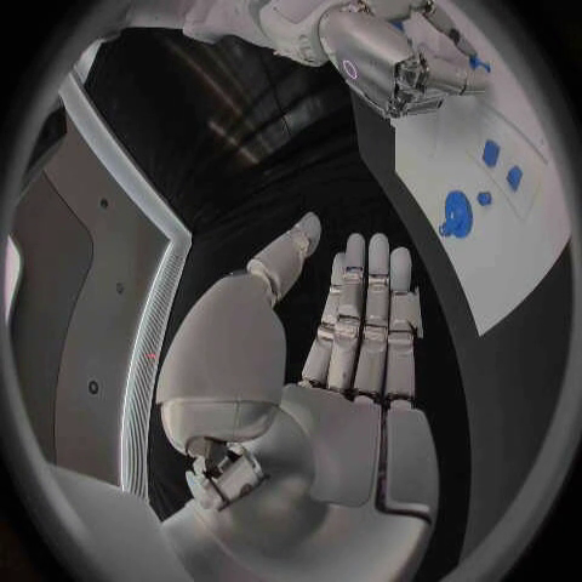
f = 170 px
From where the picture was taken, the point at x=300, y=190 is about 93.5 cm away.
